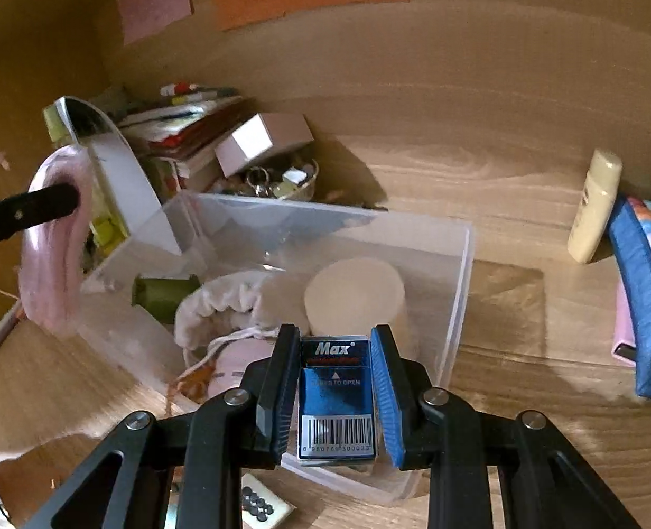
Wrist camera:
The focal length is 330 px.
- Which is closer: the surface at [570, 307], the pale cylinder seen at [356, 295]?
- The pale cylinder seen at [356, 295].
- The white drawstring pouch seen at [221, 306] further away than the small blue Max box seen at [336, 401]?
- Yep.
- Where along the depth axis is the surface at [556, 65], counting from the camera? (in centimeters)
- 17.4 centimetres.
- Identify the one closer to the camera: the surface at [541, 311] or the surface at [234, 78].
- The surface at [541, 311].
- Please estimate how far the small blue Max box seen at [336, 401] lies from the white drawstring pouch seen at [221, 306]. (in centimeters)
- 8.7 centimetres.
